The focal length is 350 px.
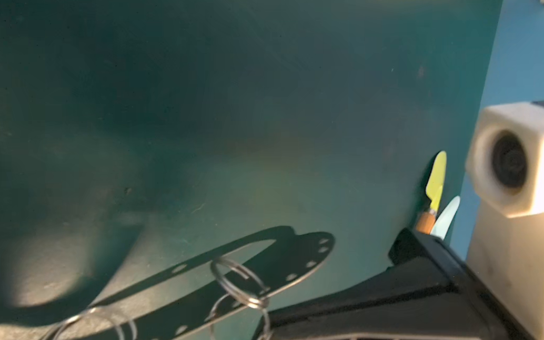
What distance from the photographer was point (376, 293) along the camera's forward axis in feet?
0.437

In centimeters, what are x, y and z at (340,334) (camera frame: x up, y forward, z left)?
(-5.4, 12.1, -2.5)

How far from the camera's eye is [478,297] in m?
0.131

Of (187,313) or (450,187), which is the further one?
(450,187)

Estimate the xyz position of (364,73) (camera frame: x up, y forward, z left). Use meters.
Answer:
(0.084, 0.329, -0.090)

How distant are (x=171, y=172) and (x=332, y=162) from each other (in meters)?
0.152

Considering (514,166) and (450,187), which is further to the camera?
(450,187)

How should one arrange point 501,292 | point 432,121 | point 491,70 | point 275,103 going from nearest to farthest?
point 501,292 < point 275,103 < point 432,121 < point 491,70

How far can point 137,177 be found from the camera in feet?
0.668

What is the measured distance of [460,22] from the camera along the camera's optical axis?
0.472 m

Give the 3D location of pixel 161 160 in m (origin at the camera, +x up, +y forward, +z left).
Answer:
(0.004, 0.211, 0.058)

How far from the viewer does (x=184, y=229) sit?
228 mm

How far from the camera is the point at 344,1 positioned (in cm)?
29.1

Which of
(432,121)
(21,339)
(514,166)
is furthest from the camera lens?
(432,121)

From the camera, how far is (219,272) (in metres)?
0.251

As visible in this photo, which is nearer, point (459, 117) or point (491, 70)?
point (459, 117)

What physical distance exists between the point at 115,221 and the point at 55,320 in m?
0.048

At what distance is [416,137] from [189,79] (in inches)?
12.73

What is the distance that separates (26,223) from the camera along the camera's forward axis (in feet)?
0.575

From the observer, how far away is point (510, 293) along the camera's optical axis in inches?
4.79

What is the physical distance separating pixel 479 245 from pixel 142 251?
0.176 meters

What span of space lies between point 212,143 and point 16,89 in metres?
0.093
